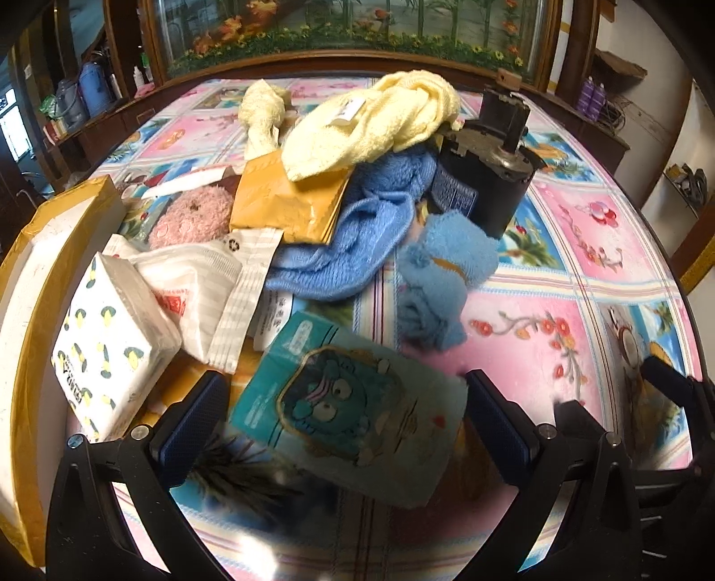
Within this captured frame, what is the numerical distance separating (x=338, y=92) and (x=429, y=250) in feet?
1.20

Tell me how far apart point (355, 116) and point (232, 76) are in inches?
49.18

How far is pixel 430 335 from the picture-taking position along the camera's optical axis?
0.329ft

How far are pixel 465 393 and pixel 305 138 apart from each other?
0.434ft

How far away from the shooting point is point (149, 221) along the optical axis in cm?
17.1

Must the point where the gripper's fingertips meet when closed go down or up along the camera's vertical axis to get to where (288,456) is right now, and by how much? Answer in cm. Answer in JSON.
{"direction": "down", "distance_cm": 1.9}

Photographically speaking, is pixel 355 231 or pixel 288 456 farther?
pixel 355 231

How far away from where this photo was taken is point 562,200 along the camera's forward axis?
0.20 m

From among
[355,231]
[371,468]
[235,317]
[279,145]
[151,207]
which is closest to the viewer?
[371,468]

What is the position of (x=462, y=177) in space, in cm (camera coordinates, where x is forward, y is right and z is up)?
(12.7, 6.3, 6.1)

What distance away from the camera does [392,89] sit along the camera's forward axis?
0.11 m

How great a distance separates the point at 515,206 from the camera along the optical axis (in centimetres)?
13.3

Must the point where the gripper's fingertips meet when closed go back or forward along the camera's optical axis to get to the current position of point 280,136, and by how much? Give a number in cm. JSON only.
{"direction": "forward", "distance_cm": 10.9}

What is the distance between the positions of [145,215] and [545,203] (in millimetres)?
352

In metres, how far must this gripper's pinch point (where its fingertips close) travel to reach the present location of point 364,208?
0.08

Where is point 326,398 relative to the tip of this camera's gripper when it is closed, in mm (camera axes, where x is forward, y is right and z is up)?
(-42, -6, -1)

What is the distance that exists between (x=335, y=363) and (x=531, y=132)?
42.7 cm

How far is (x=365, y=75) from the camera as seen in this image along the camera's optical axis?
409 millimetres

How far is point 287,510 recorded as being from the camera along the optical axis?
0.08 m

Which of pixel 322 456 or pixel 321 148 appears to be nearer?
pixel 322 456

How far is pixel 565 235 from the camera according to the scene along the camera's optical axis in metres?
0.17

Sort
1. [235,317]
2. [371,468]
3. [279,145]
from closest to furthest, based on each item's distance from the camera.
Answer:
[371,468] → [235,317] → [279,145]

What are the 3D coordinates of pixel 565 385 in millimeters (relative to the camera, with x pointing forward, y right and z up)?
(106, 119, -49)

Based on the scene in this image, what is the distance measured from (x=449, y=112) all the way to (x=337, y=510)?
197 mm

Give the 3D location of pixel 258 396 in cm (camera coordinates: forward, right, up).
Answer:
(8.9, -3.0, -3.6)

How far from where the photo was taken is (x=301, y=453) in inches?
3.08

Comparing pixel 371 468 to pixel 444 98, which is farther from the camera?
pixel 444 98
